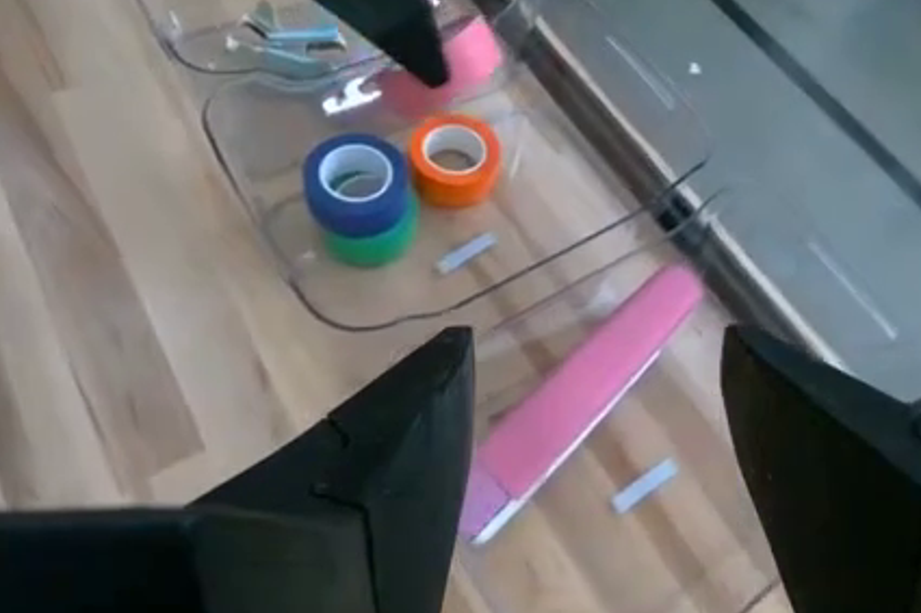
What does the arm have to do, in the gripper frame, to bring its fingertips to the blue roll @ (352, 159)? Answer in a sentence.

It's 12.4 centimetres to the left, 5.3 centimetres down and 32.2 centimetres forward.

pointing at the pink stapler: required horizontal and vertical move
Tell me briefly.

Shift it 0.8 centimetres to the left and 15.4 centimetres down.

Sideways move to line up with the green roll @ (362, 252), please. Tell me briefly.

Estimate: 11.8 centimetres to the left.

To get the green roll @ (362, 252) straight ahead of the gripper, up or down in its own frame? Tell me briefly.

You'd move down.

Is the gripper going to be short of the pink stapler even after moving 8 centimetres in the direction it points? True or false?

true

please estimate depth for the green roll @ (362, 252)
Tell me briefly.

Looks like 43.3 centimetres.

